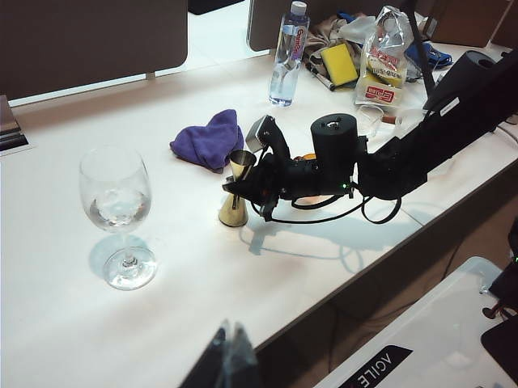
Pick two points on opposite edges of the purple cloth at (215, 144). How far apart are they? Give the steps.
Actual size ~ 13.0 cm
Edge pixels: (184, 158), (241, 133)
Apparent size = sqrt((241 - 184)**2 + (158 - 133)**2) = 62 px
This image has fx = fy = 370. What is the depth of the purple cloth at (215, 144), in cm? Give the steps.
Distance = focal length * actual size / apparent size = 370 * 13.0 / 62 = 77.6 cm
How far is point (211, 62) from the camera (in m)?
1.05
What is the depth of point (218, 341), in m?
0.49
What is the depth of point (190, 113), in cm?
85.9
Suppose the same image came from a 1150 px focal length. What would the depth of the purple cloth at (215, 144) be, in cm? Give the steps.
Distance = focal length * actual size / apparent size = 1150 * 13.0 / 62 = 241.1 cm
